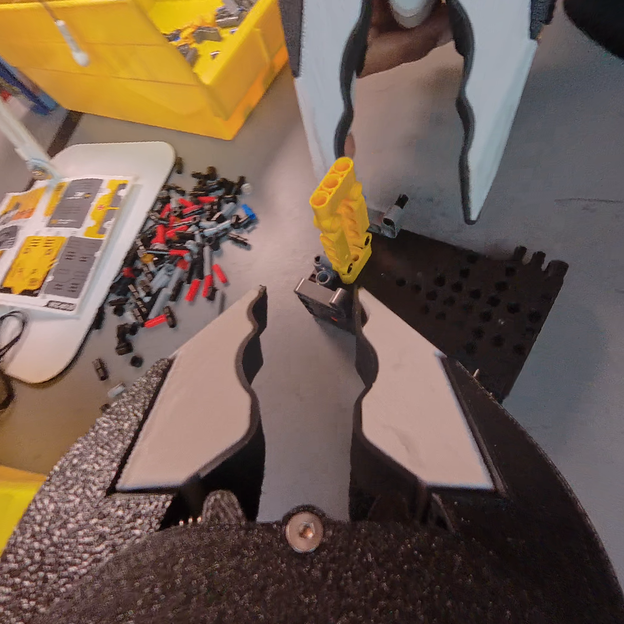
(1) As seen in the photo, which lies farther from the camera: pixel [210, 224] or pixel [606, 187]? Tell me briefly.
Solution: In this photo, of pixel [210, 224] and pixel [606, 187], the more distant one is pixel [210, 224].
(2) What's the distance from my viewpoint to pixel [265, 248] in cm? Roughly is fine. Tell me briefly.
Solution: Relative to the camera, pixel [265, 248] sits at a depth of 22 centimetres.
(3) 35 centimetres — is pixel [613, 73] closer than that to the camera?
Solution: yes
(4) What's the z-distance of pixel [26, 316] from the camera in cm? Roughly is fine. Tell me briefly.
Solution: In this image, the depth of pixel [26, 316] is roughly 26 centimetres.
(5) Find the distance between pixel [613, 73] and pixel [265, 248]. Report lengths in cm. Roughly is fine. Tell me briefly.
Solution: As the crow flies, pixel [613, 73] to pixel [265, 248] is 23 centimetres.
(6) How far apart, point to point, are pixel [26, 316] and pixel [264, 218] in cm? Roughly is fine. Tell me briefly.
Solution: As the crow flies, pixel [26, 316] to pixel [264, 218] is 21 centimetres.
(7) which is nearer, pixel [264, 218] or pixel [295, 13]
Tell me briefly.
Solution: Looking at pixel [264, 218] and pixel [295, 13], the camera sits closer to pixel [295, 13].
